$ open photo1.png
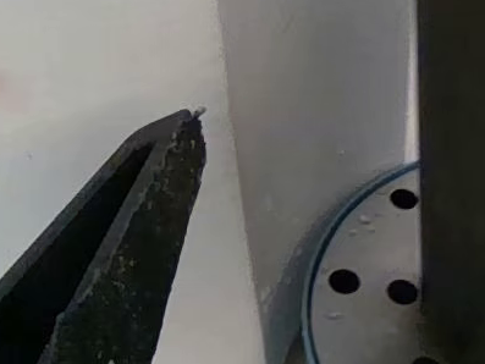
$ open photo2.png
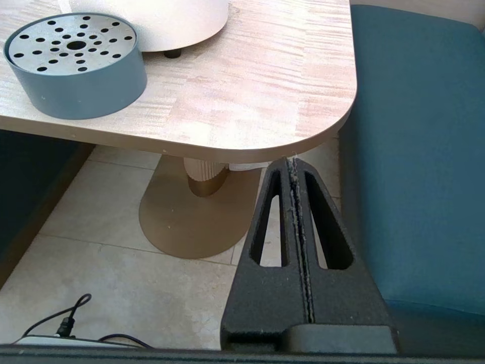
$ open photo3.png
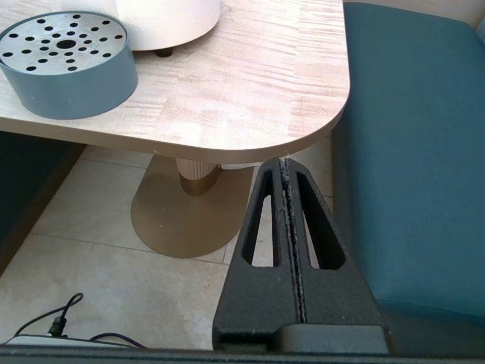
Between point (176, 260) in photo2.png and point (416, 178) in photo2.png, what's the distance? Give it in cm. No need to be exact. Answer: About 67 cm
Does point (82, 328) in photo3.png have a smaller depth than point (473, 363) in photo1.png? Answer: Nope
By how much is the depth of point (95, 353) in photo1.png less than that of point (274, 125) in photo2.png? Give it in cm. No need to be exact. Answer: 22 cm
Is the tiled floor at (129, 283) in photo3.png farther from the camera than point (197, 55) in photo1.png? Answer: Yep
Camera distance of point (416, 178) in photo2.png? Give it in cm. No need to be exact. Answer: About 63 cm
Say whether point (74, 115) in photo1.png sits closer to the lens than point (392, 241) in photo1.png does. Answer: Yep
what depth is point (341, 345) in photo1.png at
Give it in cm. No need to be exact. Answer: About 20 cm
